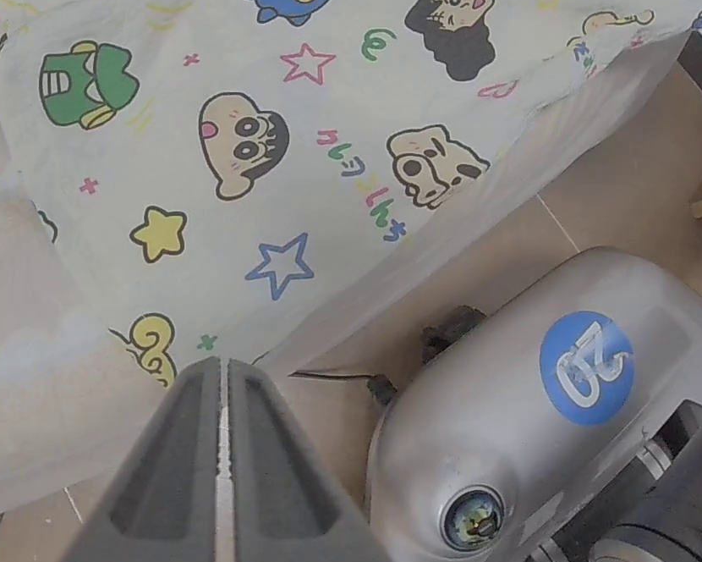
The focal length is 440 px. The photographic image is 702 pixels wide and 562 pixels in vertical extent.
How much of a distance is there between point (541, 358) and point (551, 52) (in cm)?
25.2

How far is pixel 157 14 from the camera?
17.1 cm

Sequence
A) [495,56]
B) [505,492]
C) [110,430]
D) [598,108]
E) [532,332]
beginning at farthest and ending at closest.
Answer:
[532,332] → [505,492] → [598,108] → [495,56] → [110,430]

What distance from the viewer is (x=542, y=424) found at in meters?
0.367

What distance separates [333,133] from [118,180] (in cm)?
9.6

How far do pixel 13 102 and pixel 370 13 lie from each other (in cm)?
18.6

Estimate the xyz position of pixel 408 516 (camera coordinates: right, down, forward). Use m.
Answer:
(0.051, 0.183, 0.349)

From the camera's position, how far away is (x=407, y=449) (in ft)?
1.209

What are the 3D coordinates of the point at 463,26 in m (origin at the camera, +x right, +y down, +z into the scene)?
(0.067, -0.128, 0.211)

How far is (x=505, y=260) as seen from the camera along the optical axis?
2.224ft

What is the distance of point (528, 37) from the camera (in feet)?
0.727

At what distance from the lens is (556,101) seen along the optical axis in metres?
0.235

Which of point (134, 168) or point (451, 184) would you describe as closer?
point (134, 168)

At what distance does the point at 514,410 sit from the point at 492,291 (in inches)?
12.50

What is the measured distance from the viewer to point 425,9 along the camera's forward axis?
0.207 m

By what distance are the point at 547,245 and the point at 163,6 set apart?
66.0 cm

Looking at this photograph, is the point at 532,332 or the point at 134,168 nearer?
the point at 134,168

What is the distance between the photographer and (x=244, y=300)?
0.180 metres

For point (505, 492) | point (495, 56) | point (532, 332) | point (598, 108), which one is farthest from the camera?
point (532, 332)

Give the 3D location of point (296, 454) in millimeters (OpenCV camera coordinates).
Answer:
(-8, 30, 76)

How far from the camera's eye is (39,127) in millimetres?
154

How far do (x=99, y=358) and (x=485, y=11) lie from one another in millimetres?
258

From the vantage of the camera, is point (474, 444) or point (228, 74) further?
point (474, 444)
